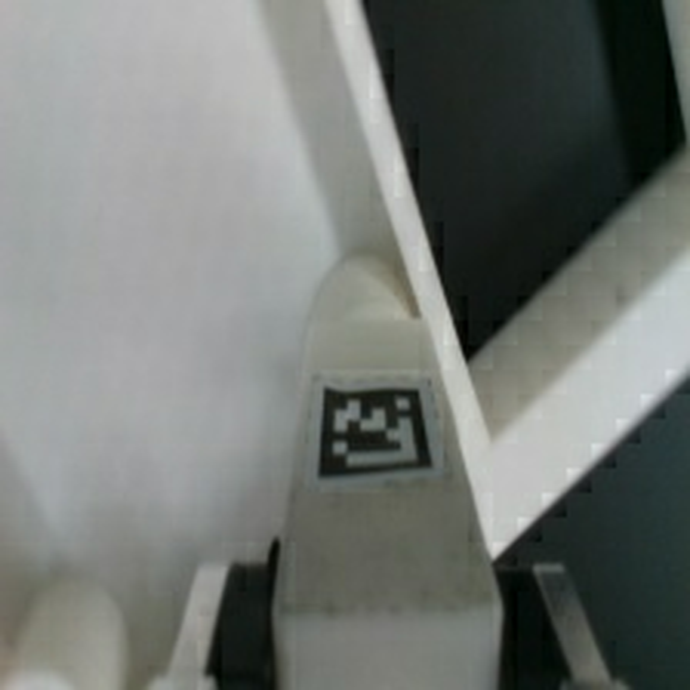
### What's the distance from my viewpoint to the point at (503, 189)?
151 mm.

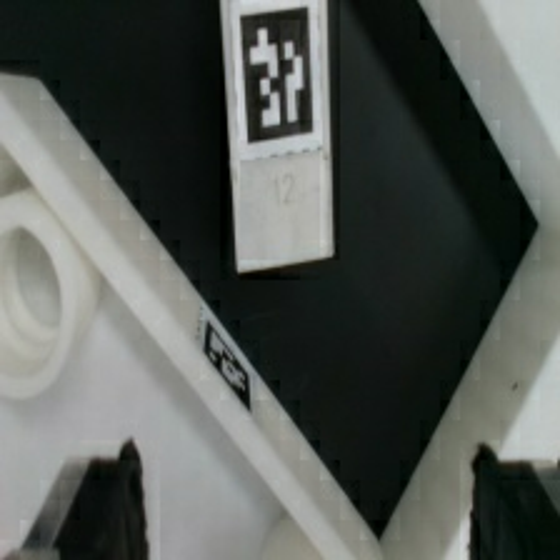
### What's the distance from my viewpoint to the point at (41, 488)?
147 mm.

